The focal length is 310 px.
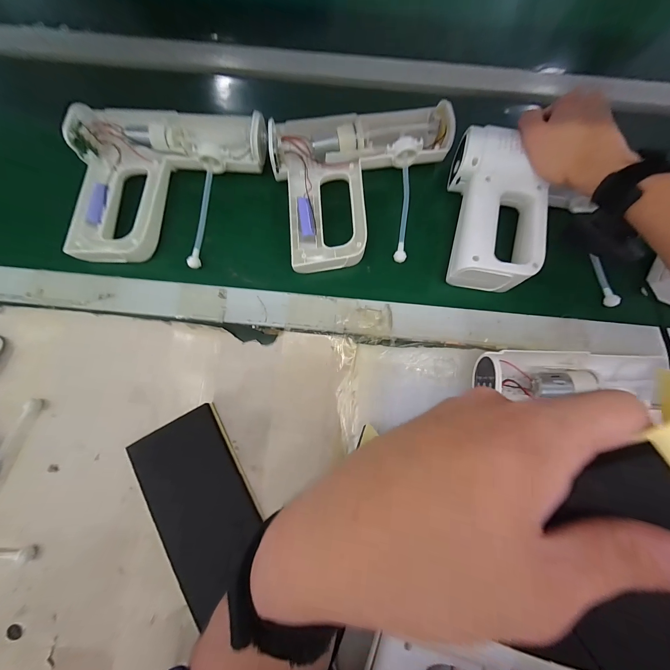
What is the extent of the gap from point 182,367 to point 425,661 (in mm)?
341

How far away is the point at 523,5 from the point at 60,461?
1.150m

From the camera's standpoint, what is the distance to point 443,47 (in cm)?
75.0

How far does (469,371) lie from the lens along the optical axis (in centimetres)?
32.4

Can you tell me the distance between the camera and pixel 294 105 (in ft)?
1.490

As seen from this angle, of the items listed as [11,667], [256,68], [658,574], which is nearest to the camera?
[658,574]

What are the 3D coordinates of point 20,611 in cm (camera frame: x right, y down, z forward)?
(-29.3, 25.7, 28.7)

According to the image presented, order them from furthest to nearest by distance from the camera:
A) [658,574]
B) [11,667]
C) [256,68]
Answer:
[256,68]
[11,667]
[658,574]

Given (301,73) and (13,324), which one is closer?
(13,324)

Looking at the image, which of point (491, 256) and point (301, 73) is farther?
point (301, 73)

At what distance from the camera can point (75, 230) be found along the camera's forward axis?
13.60 inches

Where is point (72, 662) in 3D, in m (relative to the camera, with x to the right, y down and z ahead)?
(-0.241, 0.301, 0.283)

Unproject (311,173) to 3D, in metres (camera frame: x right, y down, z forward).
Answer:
(-0.027, -0.190, 0.362)

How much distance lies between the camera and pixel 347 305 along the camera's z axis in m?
0.349

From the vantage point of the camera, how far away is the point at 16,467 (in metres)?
0.316

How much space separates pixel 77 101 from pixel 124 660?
58.1 cm

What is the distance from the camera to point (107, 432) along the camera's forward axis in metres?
0.342

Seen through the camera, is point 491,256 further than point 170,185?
No

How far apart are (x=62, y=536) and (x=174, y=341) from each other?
0.214 meters

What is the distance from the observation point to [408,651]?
0.782ft

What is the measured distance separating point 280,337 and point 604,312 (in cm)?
37.8

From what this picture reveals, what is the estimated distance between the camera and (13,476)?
0.314m

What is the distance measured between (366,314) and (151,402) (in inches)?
10.22
